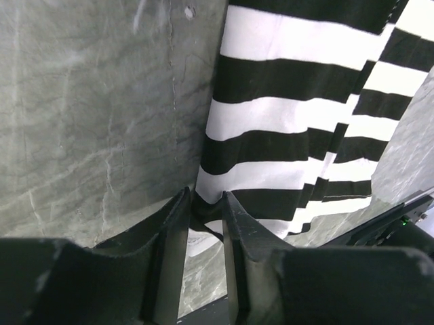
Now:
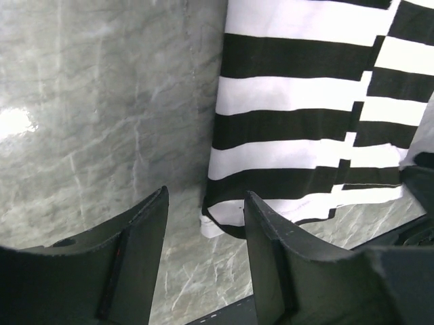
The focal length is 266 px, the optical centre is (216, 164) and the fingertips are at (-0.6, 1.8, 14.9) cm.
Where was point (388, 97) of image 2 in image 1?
[367, 114]
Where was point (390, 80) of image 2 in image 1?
[371, 99]
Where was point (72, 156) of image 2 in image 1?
[31, 193]
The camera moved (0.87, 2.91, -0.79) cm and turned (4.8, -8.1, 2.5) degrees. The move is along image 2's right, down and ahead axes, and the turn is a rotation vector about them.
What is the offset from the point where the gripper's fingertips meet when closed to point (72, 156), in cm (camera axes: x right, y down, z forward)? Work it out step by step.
In image 1: (31, 193)
Lens distortion: small
Without the rotation = (31, 193) rotated by (-4.8, 8.1, -2.5) degrees = (82, 219)
Parallax in y = 219 - 156 = 63 px
Pixels from centre = 219 - 164 = 55 px
Depth = (focal length · move down - pixels from centre · move ahead) / parallax = (266 · 2.91 - 55 · (-0.79)) / 63 = (774.06 - (-43.45)) / 63 = 817.51 / 63 = 13.0 cm
Right of the camera = (x - centre x) · depth / focal length = (72 - 216) · 13.0 / 266 = -7.0 cm
Down from the camera = (y - centre y) · depth / focal length = (156 - 164) · 13.0 / 266 = -0.4 cm
Offset = (right, down, depth) - fingertips = (-7.0, -0.4, 13.0) - (-0.6, 1.8, 14.9) = (-6.4, -2.2, -1.9) cm
Would the fingertips close on that exact spot? no
